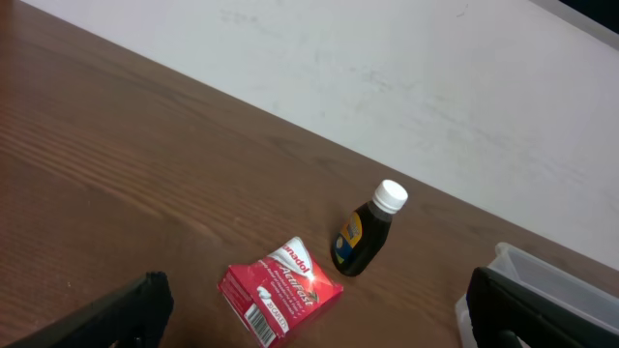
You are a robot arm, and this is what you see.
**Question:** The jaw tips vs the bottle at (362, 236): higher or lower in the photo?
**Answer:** In the photo, the jaw tips appear lower than the bottle at (362, 236).

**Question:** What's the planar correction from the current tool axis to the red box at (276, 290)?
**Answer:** To line the gripper up with the red box at (276, 290) in its own frame, it should move 2.8 centimeters to the left and 12.1 centimeters down.

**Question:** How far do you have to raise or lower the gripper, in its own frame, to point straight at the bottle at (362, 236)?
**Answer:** The up/down offset of the bottle at (362, 236) from the tool axis, in gripper coordinates, is 12.6 centimeters down.

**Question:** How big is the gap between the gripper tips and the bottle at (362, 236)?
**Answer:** Right now, the bottle at (362, 236) is 23.5 centimeters from the gripper tips.

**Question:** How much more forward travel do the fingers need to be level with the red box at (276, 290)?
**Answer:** Projected onto the approach axis, the distance from the fingertips to the red box at (276, 290) comes to 11.4 centimeters.

